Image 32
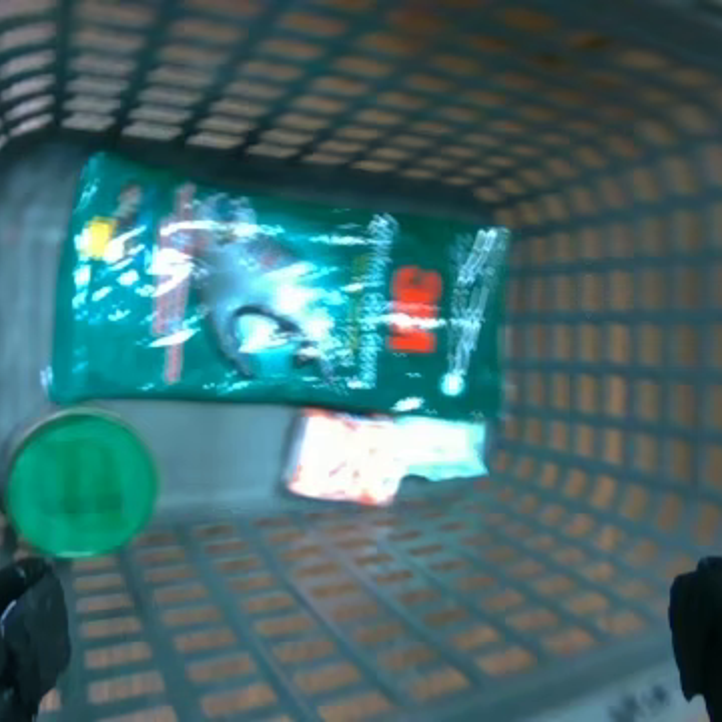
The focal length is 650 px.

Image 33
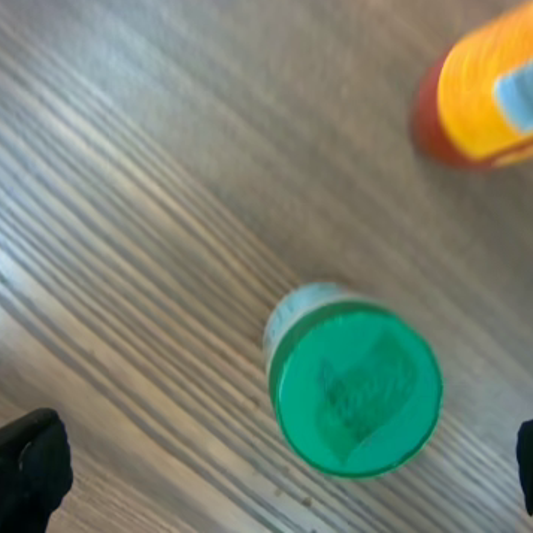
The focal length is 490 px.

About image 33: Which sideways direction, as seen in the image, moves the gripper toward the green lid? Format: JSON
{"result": "right"}
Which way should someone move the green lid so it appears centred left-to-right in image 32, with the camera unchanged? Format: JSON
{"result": "right"}
